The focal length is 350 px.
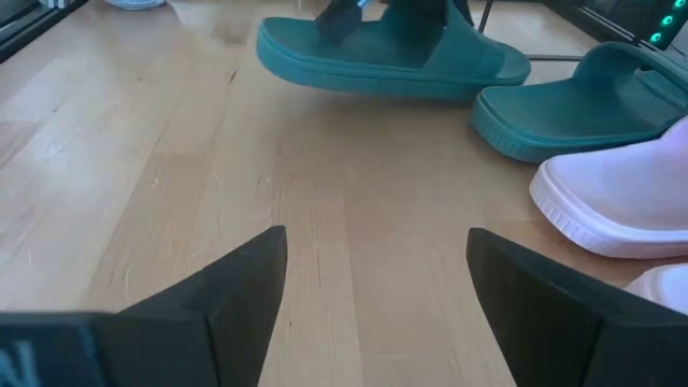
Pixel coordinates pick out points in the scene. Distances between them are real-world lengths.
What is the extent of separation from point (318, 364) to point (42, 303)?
146 mm

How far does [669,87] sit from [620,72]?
1.56 inches

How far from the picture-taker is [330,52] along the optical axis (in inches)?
10.61

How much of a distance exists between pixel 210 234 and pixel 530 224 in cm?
21.1

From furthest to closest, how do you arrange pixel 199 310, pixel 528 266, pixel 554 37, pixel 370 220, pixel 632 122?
pixel 554 37 > pixel 632 122 > pixel 370 220 > pixel 528 266 > pixel 199 310

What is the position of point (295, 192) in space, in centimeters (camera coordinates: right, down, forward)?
(-3.5, 0.0, 24.7)

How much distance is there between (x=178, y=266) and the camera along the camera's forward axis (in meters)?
0.198

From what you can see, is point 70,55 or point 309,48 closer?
point 309,48

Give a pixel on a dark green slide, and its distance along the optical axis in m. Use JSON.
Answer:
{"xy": [392, 56], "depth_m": 0.291}

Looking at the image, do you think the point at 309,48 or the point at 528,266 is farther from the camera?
the point at 309,48

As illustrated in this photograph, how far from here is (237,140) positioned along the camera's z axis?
0.926 ft

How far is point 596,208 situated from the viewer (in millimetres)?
210

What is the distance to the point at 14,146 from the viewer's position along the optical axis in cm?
26.0

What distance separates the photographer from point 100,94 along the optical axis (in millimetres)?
317

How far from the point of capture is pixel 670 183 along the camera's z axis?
23.6 cm

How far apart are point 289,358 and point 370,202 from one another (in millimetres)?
115

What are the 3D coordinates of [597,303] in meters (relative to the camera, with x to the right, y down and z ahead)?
(0.046, 0.020, 0.063)

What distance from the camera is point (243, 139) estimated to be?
0.932ft
